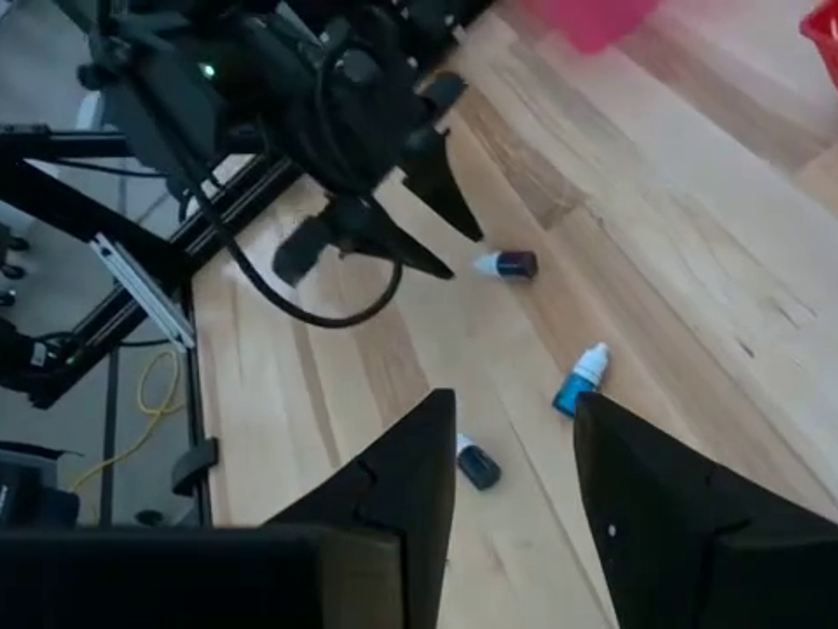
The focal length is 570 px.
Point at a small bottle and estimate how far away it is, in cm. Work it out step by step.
Position in the image: (585, 376)
Edges: (562, 412), (605, 347)
Apparent span = √((605 - 562)² + (412 - 347)²) = 78 px
True span ≈ 4.8 cm
Distance from the camera = focal length × true span / apparent span = 570 × 4.8 / 78 = 35.1 cm
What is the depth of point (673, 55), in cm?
42.2
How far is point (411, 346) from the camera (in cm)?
44.0
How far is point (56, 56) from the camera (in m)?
3.47
